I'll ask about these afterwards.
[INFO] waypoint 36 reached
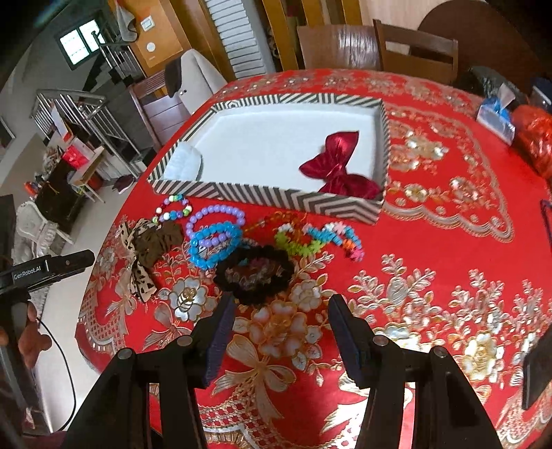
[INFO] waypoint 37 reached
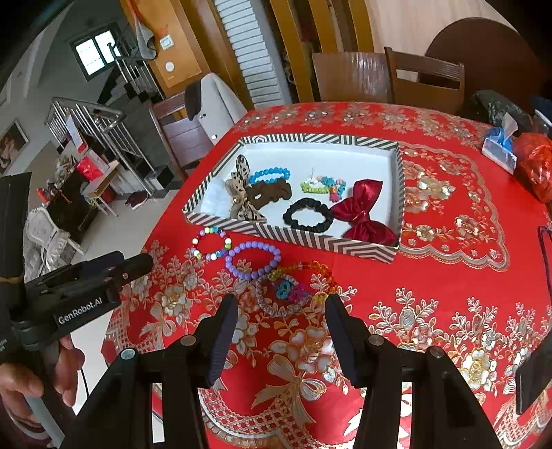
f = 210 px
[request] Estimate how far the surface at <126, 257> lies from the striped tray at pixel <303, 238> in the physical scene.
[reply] 189.9 cm
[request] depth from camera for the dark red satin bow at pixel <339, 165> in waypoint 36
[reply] 21.1 cm
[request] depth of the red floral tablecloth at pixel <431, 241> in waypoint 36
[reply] 17.5 cm
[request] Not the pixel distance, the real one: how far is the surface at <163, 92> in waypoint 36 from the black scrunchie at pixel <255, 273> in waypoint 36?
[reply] 103.1 cm
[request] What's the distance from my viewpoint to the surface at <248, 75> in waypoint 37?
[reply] 87.7 cm
